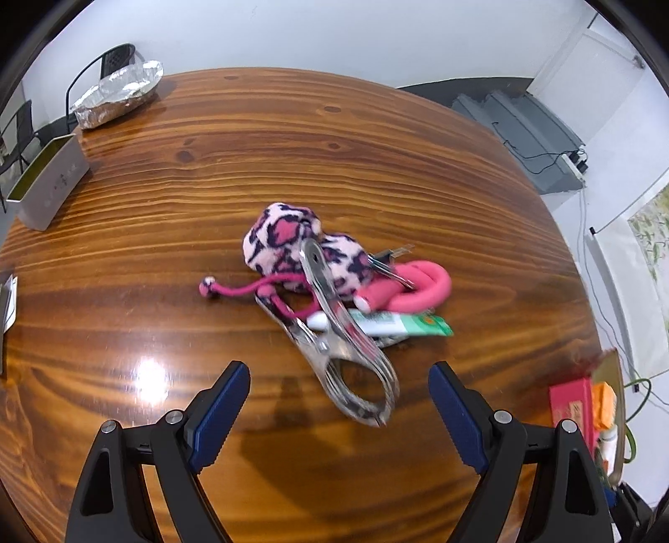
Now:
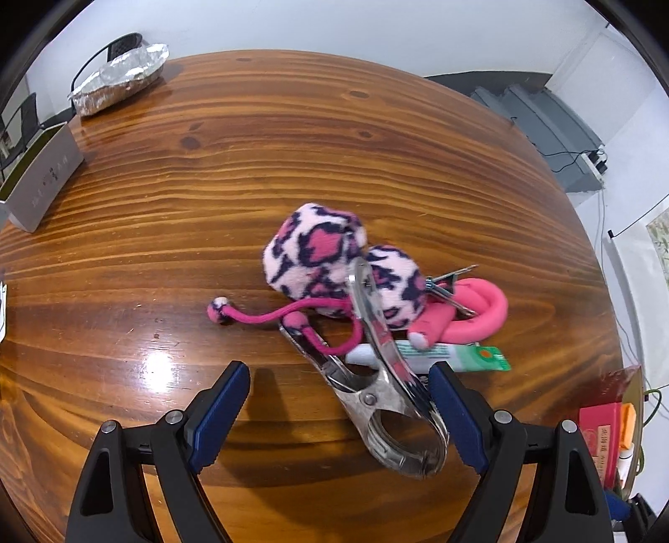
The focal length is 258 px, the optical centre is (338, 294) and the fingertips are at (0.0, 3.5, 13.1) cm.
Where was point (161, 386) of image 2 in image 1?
[159, 352]
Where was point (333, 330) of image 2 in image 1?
[298, 302]
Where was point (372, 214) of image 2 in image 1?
[334, 213]
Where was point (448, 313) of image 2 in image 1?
[393, 287]
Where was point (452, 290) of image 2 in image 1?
[391, 264]
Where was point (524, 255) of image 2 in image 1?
[482, 245]
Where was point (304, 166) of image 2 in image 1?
[279, 175]
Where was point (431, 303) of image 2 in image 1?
[377, 278]
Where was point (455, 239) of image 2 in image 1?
[410, 232]
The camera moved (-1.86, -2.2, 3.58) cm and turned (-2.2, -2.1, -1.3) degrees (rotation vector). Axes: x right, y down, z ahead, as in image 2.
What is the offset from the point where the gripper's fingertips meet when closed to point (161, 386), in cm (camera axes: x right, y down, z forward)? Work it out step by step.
Same point in image 1: (159, 352)
Lens distortion: too large to triangulate
Estimated depth ≈ 11.3 cm
Right of the camera ≈ -9.9 cm
Down from the camera ≈ 5.2 cm
From the fingertips = (right, down, depth) - fingertips = (-9.9, 5.2, 11.3) - (0.0, 3.5, 13.1) = (-9.9, 1.7, -1.8) cm
If I closed now, would that point be between the fingertips? no
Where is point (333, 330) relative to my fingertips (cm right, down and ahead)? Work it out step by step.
Same point in image 1: (298, 302)
Lens distortion: small
Without the rotation = (298, 302) rotated by (2.2, 2.1, 1.3) degrees = (308, 291)
Disparity in y = 291 - 330 = -39 px
Pixels from centre = 291 - 294 = -3 px
Depth = (focal length × move down - pixels from centre × move ahead) / disparity = (258 × (-2.2) - (-3) × 3.58) / (-39) = (-567.6 - (-10.74)) / (-39) = -556.86 / (-39) = 14.3 cm
Right of the camera = (x - centre x) × depth / focal length = (333 - 338) × 14.3 / 258 = -0.3 cm
Down from the camera = (y - centre y) × depth / focal length = (330 - 294) × 14.3 / 258 = 2.0 cm
From the fingertips = (right, down, depth) - fingertips = (-0.3, 2.0, 14.3) - (0.0, 3.5, 13.1) = (-0.3, -1.5, 1.2) cm
If I closed now, would that point be between the fingertips? no
